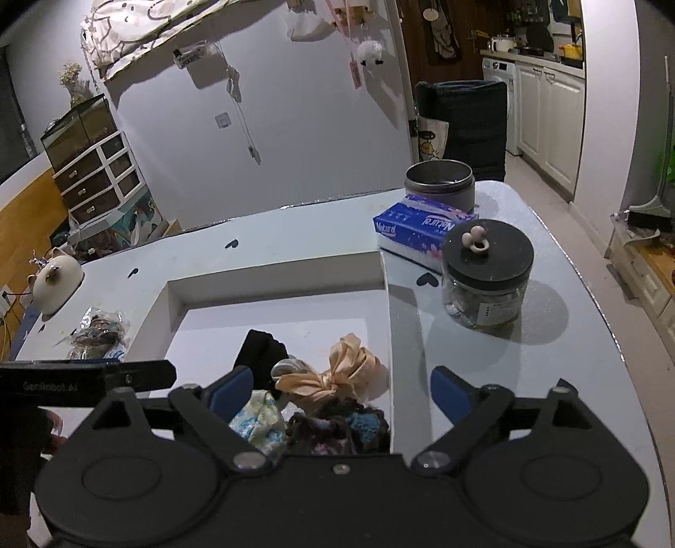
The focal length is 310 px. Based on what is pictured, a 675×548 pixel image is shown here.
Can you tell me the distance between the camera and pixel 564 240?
1.41 m

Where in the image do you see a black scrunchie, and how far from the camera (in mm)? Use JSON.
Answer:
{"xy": [262, 350], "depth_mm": 295}

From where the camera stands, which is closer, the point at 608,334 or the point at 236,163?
the point at 608,334

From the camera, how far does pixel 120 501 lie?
0.04 meters

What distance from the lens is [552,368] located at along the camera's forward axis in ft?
0.85

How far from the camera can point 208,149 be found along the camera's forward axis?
1.08 meters

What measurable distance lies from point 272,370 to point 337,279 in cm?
15.4

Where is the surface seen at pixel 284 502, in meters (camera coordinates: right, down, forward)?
(-0.010, 0.036, 0.044)

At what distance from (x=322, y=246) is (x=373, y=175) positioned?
79.5 cm

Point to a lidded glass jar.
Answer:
[485, 278]

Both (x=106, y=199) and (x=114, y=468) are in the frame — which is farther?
(x=106, y=199)

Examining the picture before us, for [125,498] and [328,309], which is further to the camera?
[328,309]

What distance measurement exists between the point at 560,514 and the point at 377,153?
1208 millimetres

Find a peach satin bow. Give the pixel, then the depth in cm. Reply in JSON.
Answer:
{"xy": [338, 375], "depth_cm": 27.5}

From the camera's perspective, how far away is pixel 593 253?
1294 millimetres

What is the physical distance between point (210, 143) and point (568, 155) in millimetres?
1973

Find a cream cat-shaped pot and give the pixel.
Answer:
(55, 280)

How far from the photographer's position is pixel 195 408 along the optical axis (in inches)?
2.89

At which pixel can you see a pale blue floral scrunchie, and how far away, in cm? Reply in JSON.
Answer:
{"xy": [257, 420], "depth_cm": 23.4}

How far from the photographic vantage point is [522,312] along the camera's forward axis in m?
0.32

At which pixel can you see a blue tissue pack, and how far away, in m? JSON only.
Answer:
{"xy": [422, 230], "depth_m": 0.366}

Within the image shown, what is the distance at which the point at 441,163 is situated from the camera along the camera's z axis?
480mm

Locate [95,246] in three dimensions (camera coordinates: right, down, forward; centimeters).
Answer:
(-104.7, -19.6, 100.3)
